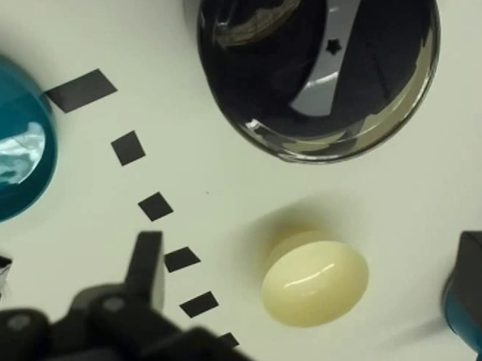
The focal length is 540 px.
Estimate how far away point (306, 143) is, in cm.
27.0
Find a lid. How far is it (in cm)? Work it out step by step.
Pixel: (320, 32)
Edges: (198, 37), (437, 37)
Size in the image = 437 - 198 = 239 px
Physical size ~ 11.4 cm
Depth = focal length * physical size / size in the image = 540 * 11.4 / 239 = 25.8 cm
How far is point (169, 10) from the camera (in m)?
0.316
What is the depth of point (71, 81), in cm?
32.8
